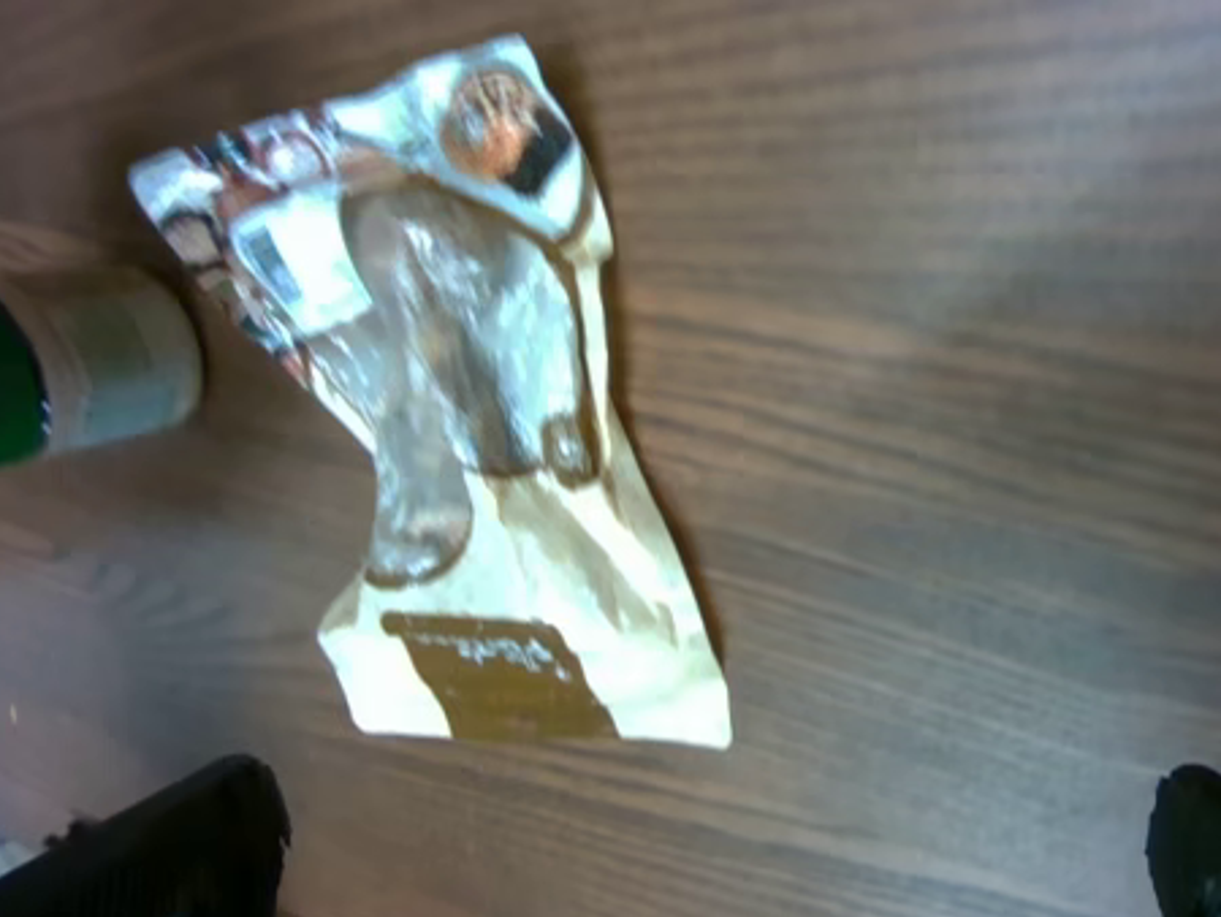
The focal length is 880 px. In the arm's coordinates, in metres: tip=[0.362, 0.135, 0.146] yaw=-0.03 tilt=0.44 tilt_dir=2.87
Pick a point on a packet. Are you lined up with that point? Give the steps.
Packet: pixel (383, 221)
Going straight down, the gripper lands at: (985, 447)
Offset right in the image ≈ -0.170 m
Offset up in the image ≈ 0.054 m
Image right, in the arm's axes = (cos(yaw), sin(yaw)) = (cos(-0.03), sin(-0.03)) = (1.000, -0.030)
Image up, in the arm's axes = (-sin(yaw), cos(yaw)) = (0.030, 1.000)
Move = offset right × image right + offset up × image up = -0.170 × (1.000, -0.030) + 0.054 × (0.030, 1.000) = (-0.168, 0.059) m
New position = tip + move = (0.362, 0.135) + (-0.168, 0.059) = (0.194, 0.194) m
Distance to move = √((-0.168)² + 0.059²) = 0.178 m
Lined up (within 0.02 m)? 0.178 ≥ 0.02, so no
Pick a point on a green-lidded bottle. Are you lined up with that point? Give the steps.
Green-lidded bottle: pixel (33, 364)
Going straight down, the gripper lands at: (985, 447)
Offset right in the image ≈ -0.306 m
Offset up in the image ≈ 0.006 m
Image right, in the arm's axes = (cos(yaw), sin(yaw)) = (cos(-0.03), sin(-0.03)) = (1.000, -0.030)
Image up, in the arm's axes = (-sin(yaw), cos(yaw)) = (0.030, 1.000)
Move = offset right × image right + offset up × image up = -0.306 × (1.000, -0.030) + 0.006 × (0.030, 1.000) = (-0.306, 0.015) m
New position = tip + move = (0.362, 0.135) + (-0.306, 0.015) = (0.056, 0.150) m
Distance to move = √((-0.306)² + 0.015²) = 0.306 m
Lined up (within 0.02 m)? 0.306 ≥ 0.02, so no
